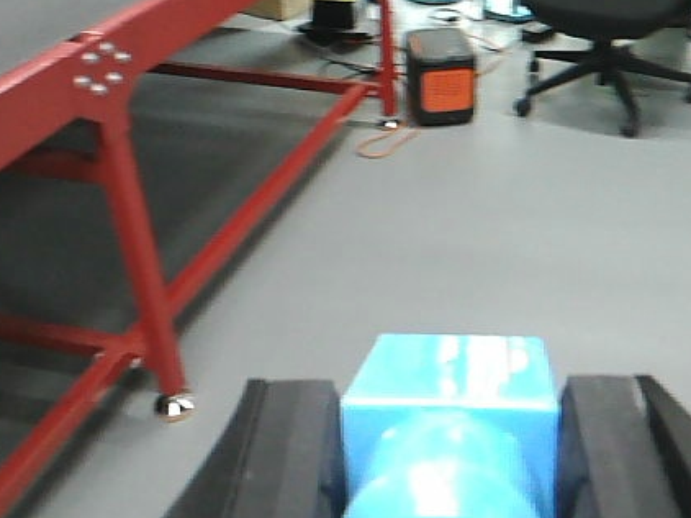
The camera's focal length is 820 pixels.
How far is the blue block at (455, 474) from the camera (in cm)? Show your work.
True size: about 2.7 cm
Opposite edges: (346, 472), (554, 477)
Size in the image = sqrt((554 - 346)^2 + (477 - 472)^2) = 208 px
Depth = focal length * true size / size in the image = 820 * 2.7 / 208 = 10.6 cm
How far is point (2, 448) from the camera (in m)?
1.57
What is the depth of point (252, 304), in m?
1.92
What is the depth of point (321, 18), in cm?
332.3
